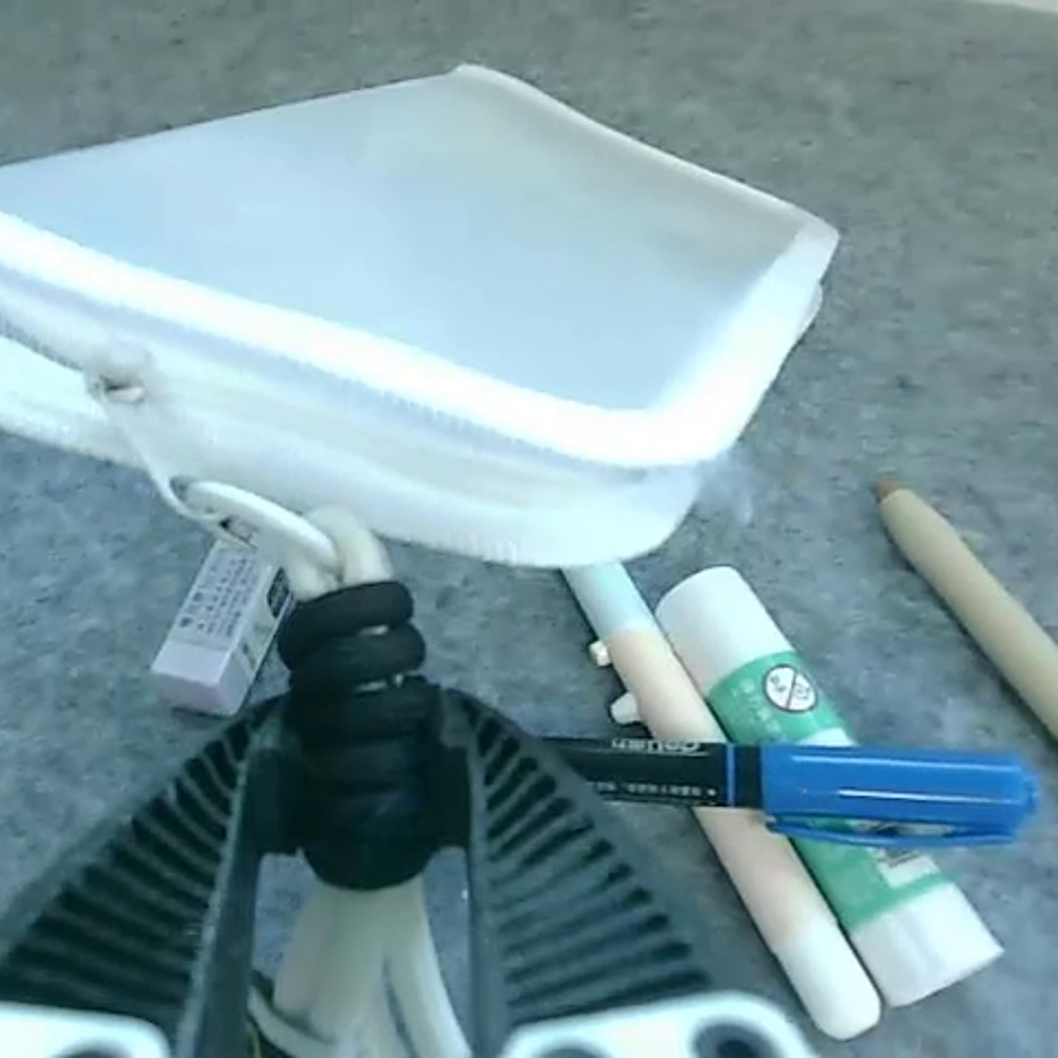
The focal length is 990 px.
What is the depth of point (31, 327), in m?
0.147
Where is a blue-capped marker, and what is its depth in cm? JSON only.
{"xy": [794, 781], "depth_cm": 16.3}
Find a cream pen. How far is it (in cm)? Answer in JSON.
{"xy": [640, 653], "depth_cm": 19.7}
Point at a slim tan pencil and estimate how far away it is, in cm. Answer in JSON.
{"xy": [992, 629], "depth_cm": 20.0}
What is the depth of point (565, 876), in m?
0.092
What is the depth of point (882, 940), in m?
0.160
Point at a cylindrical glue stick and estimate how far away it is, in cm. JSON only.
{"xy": [761, 673], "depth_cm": 18.5}
